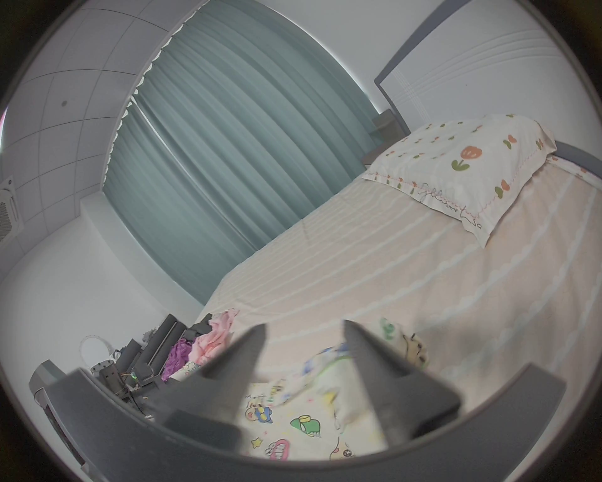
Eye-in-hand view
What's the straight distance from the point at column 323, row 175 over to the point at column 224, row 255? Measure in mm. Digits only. 1403
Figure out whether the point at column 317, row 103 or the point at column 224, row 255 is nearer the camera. point at column 317, row 103
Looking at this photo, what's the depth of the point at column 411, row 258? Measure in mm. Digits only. 285
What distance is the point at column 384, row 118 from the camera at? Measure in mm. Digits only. 868
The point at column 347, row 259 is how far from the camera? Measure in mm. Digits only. 437
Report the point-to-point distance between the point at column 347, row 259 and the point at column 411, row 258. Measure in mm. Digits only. 178
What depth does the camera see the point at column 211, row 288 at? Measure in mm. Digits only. 2150
